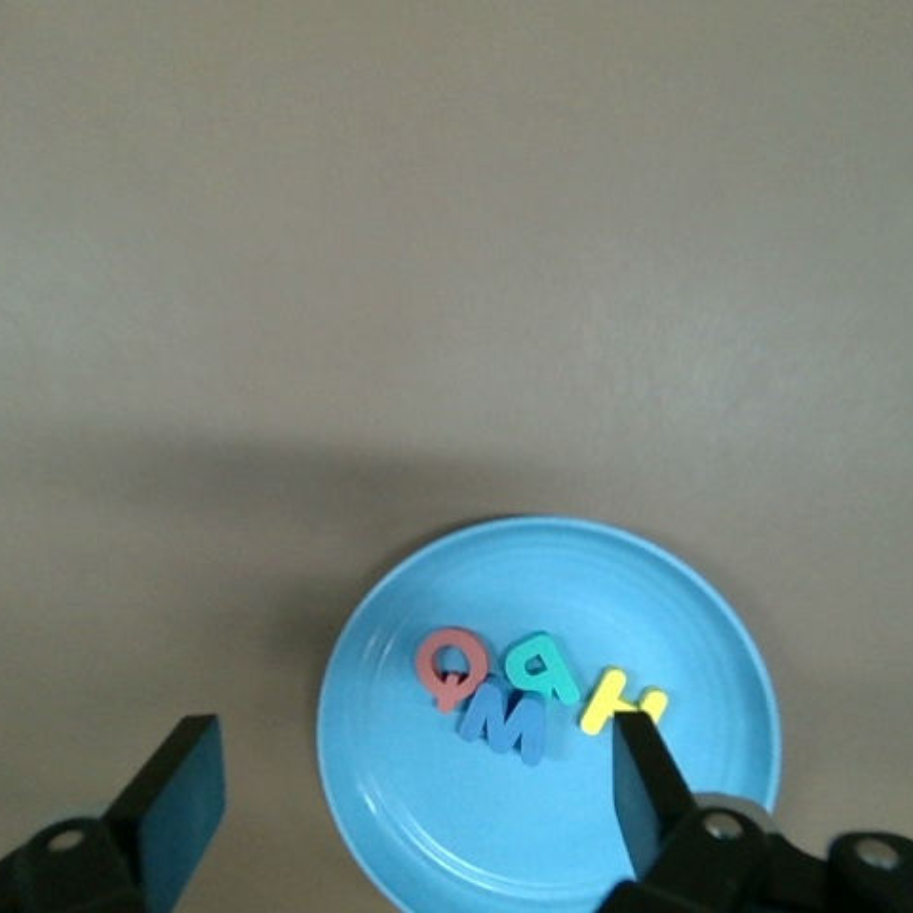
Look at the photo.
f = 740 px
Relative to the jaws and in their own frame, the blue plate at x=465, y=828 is 1 cm to the right, 13 cm down and 16 cm forward.
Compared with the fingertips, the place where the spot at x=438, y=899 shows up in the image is lower.
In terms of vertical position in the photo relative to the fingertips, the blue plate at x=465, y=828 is further down.
